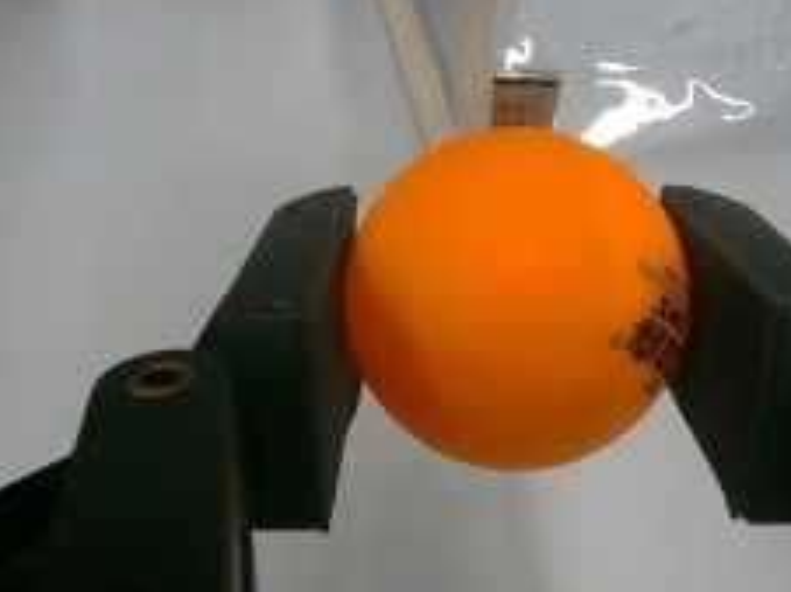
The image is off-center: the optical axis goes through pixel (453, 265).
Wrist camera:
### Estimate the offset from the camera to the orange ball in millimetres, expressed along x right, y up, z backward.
[7, 0, -86]

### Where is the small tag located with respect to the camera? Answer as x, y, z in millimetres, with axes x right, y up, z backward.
[17, 43, -192]

